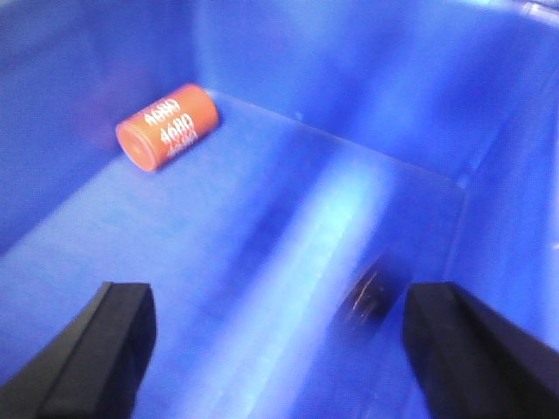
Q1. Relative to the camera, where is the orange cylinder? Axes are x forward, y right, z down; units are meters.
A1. (0.389, -0.104, -0.061)

